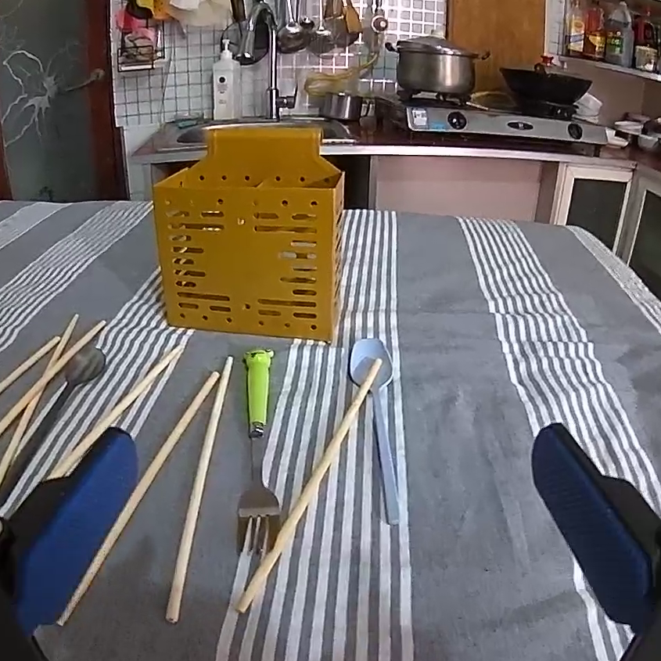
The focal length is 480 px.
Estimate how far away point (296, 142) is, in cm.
41.0
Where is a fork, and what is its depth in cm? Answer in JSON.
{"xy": [257, 445], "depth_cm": 29.3}
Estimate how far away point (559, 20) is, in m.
1.59
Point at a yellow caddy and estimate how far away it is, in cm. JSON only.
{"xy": [247, 261], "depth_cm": 37.8}
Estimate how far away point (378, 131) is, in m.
1.33
